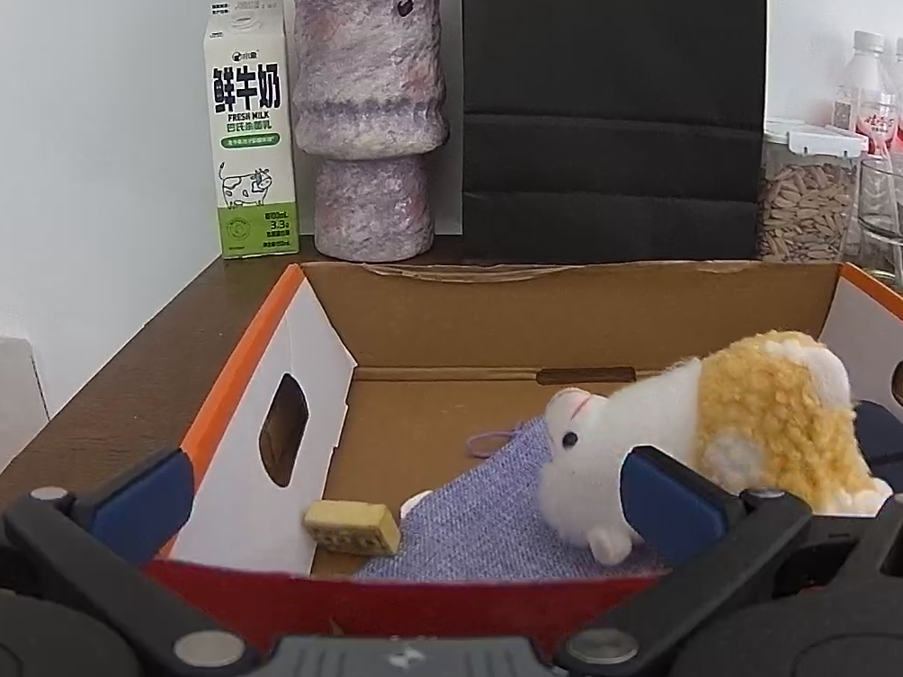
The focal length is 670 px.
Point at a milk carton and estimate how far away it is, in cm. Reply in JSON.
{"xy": [245, 57], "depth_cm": 55.0}
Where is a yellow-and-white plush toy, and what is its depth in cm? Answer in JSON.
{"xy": [761, 414], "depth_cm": 18.2}
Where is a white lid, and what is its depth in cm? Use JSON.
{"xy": [806, 138], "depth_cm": 49.1}
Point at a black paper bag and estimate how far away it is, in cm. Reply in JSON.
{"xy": [616, 12], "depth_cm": 49.1}
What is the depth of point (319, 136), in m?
0.544
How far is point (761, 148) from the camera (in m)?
0.500
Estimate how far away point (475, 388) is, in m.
0.375
